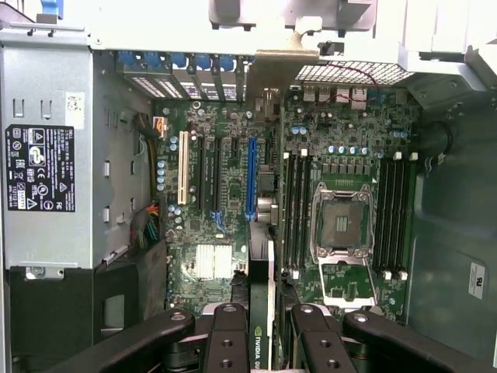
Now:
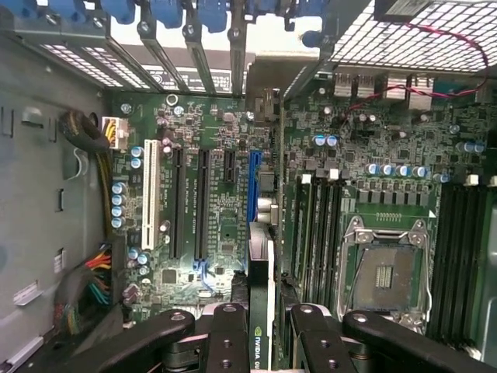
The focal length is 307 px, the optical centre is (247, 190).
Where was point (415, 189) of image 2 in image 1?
[362, 163]
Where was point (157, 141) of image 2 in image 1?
[187, 132]
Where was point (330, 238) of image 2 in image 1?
[304, 197]
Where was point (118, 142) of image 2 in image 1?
[163, 133]
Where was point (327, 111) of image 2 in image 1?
[299, 111]
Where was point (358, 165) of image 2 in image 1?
[322, 147]
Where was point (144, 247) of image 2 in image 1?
[179, 202]
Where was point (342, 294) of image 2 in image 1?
[313, 236]
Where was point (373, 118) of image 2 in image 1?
[330, 115]
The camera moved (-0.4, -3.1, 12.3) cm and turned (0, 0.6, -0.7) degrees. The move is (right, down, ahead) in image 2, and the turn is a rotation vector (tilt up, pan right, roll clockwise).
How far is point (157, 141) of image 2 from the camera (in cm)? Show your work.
Same point in image 1: (187, 132)
Lens distortion: small
Corrected for the turn = (187, 132) rotated by (0, -0.6, 0.7) degrees = (184, 131)
Parallax in x = 184 - 157 = 27 px
Pixels from centre = 184 - 247 = -63 px
Depth = (focal length * move right - pixels from centre * move ahead) / parallax = (307 * (-0.4) - (-63) * 12.3) / 27 = (-122.8 - (-774.9)) / 27 = 652.1 / 27 = 24.2 cm
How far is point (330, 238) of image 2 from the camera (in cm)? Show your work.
Same point in image 1: (304, 197)
Lens distortion: small
Corrected for the turn = (304, 197) rotated by (0, -0.6, 0.7) degrees = (301, 198)
Parallax in y = 198 - 238 = -40 px
Pixels from centre = 198 - 190 = 8 px
Depth = (focal length * move down - pixels from centre * move ahead) / parallax = (307 * (-3.1) - 8 * 12.3) / (-40) = (-951.7 - 98.4) / (-40) = -1050.1 / (-40) = 26.3 cm
